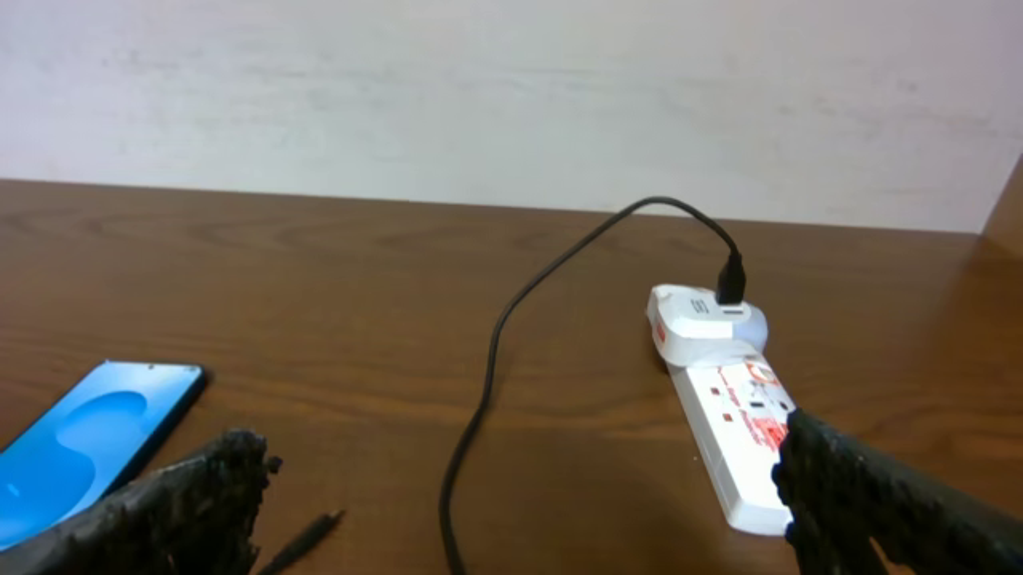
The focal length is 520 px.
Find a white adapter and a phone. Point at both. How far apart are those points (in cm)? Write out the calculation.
White adapter: at (708, 334), depth ≈ 34.0 cm
Phone: at (87, 446), depth ≈ 27.8 cm
Difference in the image plane ≈ 36.5 cm
Depth difference = 34.0 − 27.8 = 6.2 cm
Total distance = √(difference in the image plane² + depth difference²) = √(36.5² + 6.2²) = 37.0 cm
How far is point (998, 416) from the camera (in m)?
0.343
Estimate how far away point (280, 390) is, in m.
0.334
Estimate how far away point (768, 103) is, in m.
0.554
